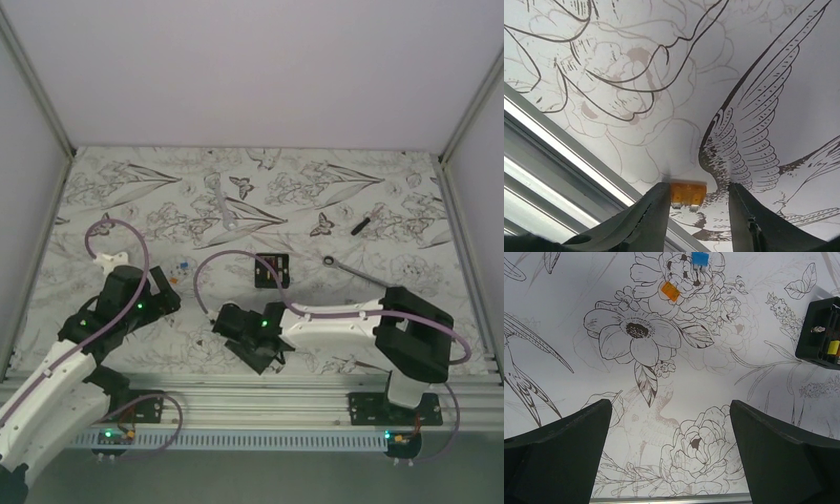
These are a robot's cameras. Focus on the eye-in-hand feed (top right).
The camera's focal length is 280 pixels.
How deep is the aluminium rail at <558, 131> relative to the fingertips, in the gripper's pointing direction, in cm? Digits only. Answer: 1.0
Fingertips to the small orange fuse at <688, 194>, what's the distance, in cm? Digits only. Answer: 0.5
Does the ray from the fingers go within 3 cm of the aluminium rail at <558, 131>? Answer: nope
